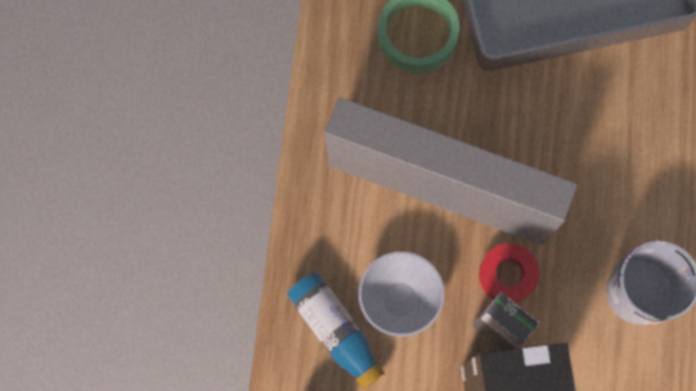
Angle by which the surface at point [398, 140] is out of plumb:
90 degrees
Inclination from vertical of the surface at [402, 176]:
0 degrees
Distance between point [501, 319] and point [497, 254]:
5.1 inches
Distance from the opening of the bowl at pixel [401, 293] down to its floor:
1.6 inches
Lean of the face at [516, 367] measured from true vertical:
90 degrees
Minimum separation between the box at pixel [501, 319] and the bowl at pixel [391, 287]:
1.5 inches
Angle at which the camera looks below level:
75 degrees
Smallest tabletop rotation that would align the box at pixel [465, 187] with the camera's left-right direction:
21 degrees
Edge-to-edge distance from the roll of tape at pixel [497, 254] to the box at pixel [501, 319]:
0.5 inches
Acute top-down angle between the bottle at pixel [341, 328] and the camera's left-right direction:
54 degrees
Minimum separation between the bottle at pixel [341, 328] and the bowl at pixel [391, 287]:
0.6 inches
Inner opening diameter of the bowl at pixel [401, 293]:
3.4 inches
